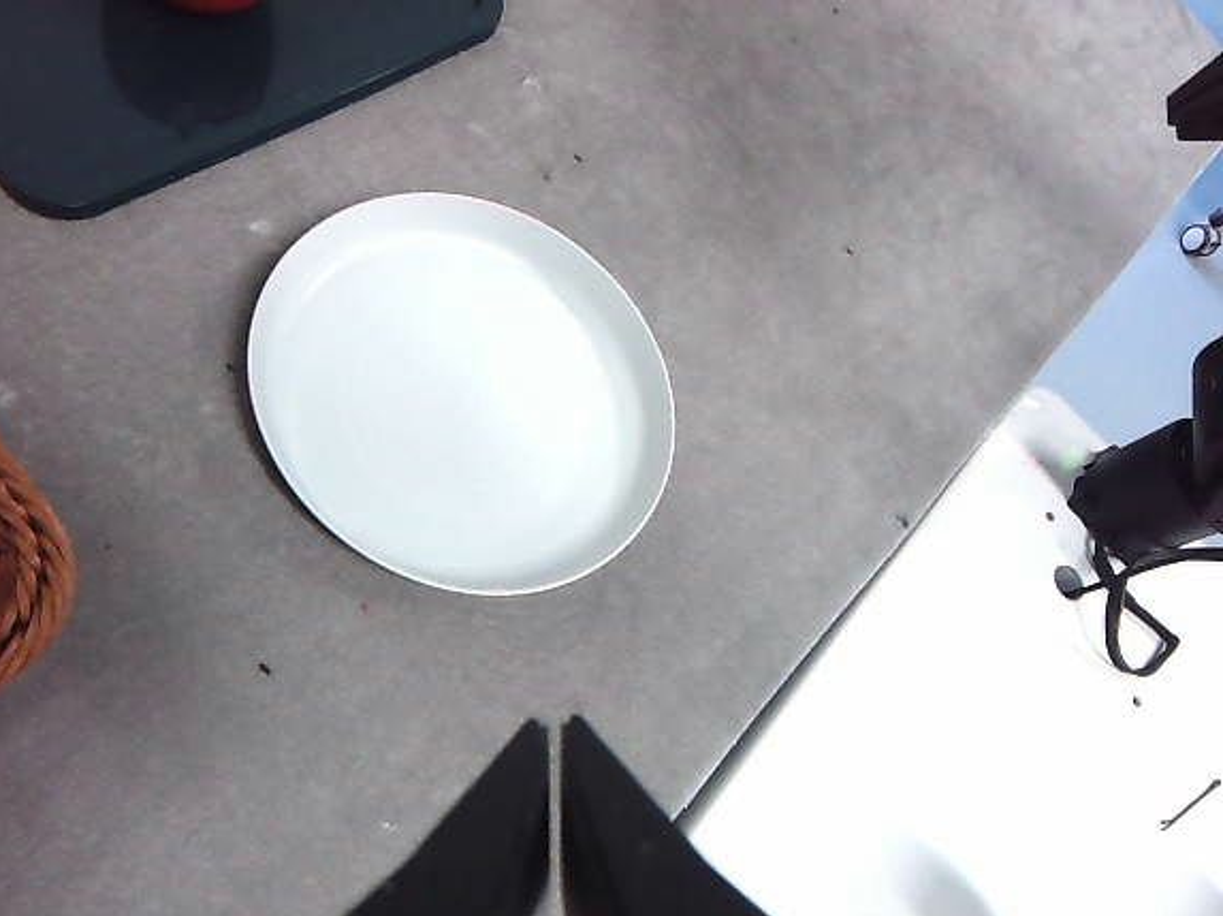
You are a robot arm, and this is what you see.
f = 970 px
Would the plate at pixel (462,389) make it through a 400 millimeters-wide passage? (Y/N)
Y
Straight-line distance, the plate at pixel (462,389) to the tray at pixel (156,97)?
approx. 177 millimeters
